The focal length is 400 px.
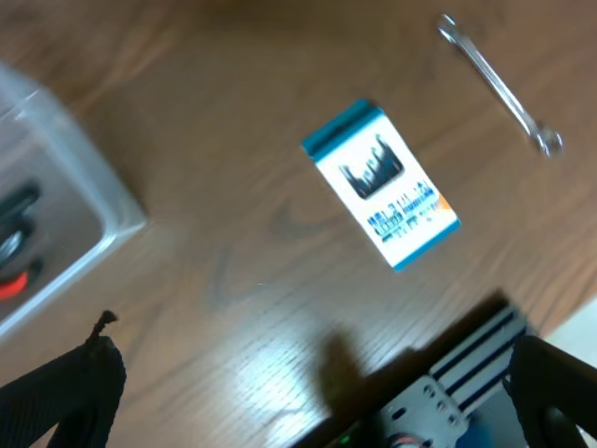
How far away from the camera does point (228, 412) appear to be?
1.307 ft

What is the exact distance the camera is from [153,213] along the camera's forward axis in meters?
0.39

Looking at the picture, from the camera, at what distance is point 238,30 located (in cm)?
37.6

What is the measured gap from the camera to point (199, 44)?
14.83 inches

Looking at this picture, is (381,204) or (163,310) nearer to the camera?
(381,204)

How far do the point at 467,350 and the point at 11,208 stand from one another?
44.3 centimetres

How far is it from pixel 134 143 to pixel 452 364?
362 mm

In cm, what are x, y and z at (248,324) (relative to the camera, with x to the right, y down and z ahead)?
(-4.8, 9.7, 39.3)

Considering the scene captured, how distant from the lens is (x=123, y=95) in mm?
380

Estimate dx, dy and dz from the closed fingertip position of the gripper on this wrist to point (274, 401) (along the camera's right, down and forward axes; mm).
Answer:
(-27, 140, 303)

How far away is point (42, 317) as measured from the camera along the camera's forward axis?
0.39 meters

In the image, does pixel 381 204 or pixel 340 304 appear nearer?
pixel 381 204

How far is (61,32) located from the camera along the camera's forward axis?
377 mm

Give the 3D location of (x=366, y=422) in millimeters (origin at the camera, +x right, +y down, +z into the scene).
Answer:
(64, 188, 379)

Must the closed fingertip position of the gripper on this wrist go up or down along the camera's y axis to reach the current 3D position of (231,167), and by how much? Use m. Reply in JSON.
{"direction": "up", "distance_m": 0.088}

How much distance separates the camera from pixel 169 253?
38.9 cm

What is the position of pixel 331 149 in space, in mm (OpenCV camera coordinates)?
(30, -66, 361)

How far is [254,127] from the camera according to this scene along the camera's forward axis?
0.38 metres

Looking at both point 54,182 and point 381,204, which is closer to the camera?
point 381,204

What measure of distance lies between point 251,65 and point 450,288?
0.937 ft

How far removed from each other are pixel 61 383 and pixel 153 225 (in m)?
0.33

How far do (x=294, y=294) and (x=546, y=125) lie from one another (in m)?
0.29

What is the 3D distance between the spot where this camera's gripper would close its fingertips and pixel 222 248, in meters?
0.30

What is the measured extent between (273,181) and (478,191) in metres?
0.20

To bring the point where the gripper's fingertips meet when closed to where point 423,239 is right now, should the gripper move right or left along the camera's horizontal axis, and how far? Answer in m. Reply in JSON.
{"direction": "right", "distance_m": 0.111}
